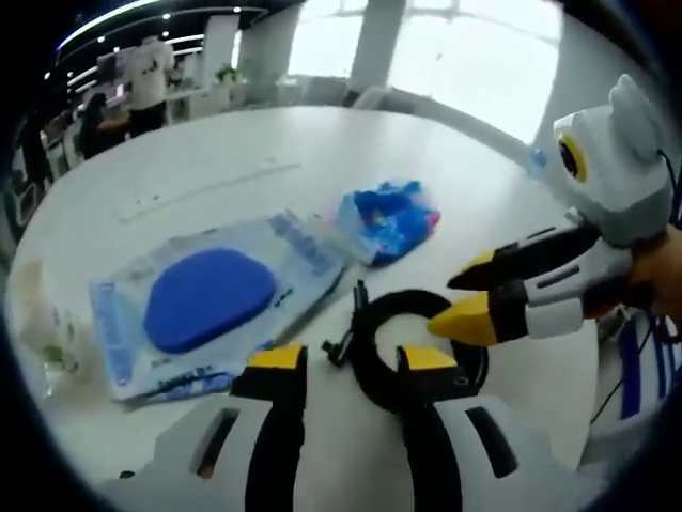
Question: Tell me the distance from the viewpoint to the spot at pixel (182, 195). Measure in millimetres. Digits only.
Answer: 243

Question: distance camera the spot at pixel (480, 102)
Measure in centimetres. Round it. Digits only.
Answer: 143

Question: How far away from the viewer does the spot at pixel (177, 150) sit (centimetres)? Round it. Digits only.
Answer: 36

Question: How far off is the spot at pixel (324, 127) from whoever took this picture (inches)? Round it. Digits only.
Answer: 22

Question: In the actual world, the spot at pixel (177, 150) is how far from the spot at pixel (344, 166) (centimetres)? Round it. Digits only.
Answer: 37

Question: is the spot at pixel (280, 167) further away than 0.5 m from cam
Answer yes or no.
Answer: No

